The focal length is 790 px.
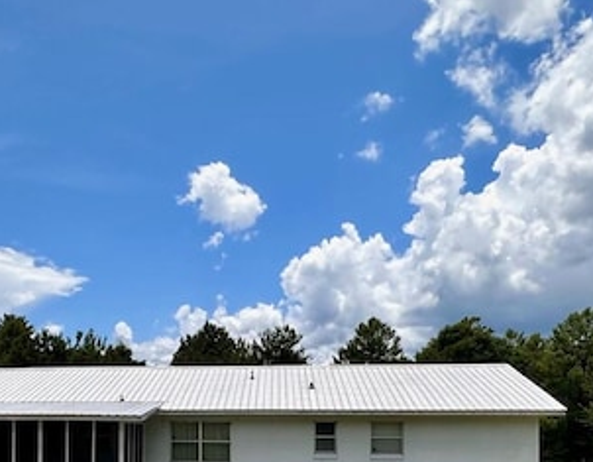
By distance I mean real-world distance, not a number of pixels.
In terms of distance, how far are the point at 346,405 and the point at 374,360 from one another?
32301mm

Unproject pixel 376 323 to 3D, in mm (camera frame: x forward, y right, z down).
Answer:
(54167, 5369, 6321)

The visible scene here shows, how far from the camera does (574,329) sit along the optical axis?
55714 mm

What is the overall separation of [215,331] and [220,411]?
31739mm

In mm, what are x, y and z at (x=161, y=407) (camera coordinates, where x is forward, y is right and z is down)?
(20937, -3574, 4702)

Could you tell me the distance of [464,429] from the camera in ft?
66.7

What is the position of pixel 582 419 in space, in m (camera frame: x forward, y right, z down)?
(44.06, 15.62, 10.37)

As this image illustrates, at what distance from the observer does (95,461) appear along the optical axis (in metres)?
19.7

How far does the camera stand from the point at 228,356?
51.1 m

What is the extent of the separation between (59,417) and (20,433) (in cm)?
167

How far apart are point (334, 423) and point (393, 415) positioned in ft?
5.41

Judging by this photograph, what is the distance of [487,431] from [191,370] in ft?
31.1

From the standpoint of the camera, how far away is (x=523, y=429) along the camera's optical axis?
20161 millimetres

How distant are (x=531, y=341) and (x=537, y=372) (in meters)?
8.55

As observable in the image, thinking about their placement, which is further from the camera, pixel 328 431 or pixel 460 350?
pixel 460 350

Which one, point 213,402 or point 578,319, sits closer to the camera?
point 213,402

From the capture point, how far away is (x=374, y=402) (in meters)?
20.9

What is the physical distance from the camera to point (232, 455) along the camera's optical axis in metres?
21.1

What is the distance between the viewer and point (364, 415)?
2027 cm

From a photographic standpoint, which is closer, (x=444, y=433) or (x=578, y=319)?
(x=444, y=433)

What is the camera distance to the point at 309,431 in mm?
20892
